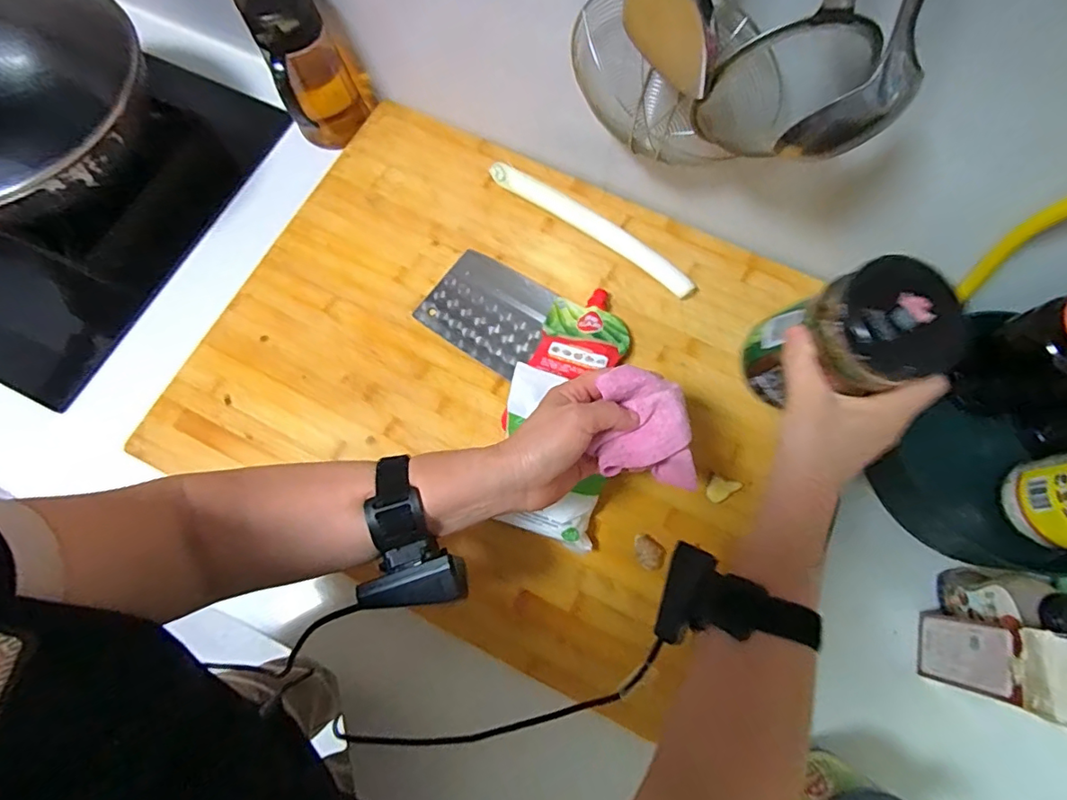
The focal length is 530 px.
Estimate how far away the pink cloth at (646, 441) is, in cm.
41.2
